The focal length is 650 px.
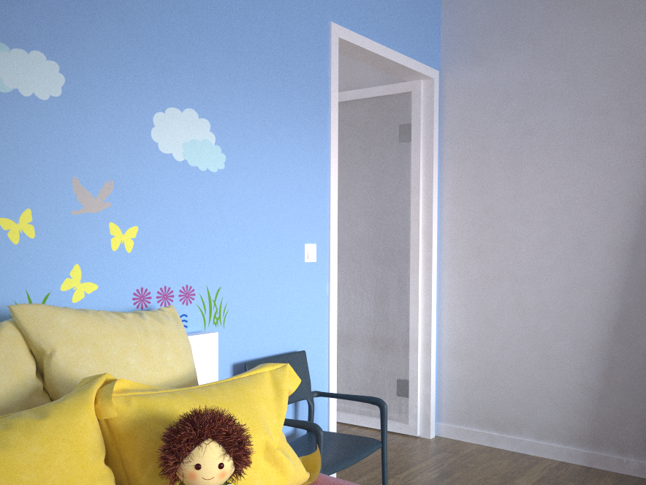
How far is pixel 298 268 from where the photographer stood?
279 cm

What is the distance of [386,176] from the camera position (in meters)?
3.89

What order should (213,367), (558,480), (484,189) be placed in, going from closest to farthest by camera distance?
(213,367) → (558,480) → (484,189)

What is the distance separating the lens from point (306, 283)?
112 inches

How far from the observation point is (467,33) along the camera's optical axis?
12.2 ft

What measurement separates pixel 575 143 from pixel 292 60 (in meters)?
1.55

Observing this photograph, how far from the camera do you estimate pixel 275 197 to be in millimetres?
2678

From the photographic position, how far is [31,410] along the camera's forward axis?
130 cm

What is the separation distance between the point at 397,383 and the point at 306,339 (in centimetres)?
120

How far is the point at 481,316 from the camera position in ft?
11.9

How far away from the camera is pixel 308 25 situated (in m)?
2.85

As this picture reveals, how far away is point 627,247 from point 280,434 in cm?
228

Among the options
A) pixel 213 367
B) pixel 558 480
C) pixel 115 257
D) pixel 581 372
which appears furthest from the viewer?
pixel 581 372

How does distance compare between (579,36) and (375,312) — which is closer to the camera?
(579,36)

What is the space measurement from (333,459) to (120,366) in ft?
3.38

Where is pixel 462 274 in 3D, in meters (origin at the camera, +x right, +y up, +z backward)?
(0.80, -0.19, -3.71)

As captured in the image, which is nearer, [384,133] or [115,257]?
[115,257]

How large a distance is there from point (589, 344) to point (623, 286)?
0.34 metres

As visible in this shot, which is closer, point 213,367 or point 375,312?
point 213,367

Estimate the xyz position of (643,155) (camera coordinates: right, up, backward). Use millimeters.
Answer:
(1541, 417, -3150)

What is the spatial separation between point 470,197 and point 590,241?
700 mm

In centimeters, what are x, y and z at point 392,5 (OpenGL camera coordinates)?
(36, 122, -340)

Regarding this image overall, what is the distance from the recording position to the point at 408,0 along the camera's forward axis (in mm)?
3519
